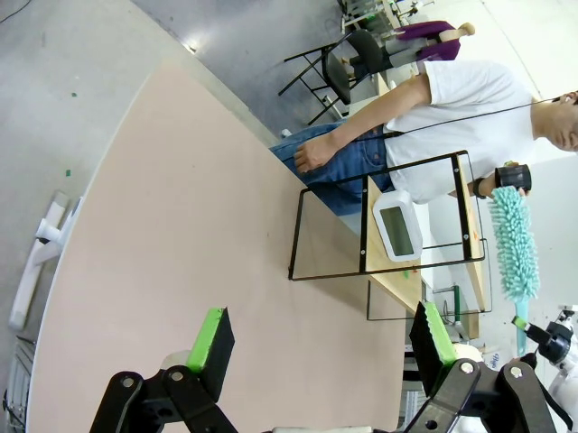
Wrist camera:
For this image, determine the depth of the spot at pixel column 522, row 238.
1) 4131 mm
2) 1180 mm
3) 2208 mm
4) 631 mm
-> 4)
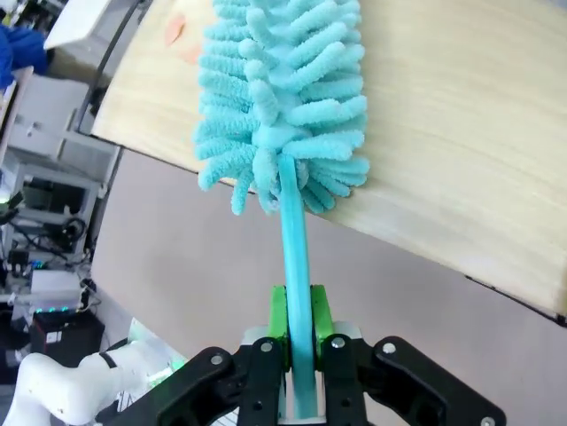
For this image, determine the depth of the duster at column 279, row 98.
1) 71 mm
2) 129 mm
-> 2)
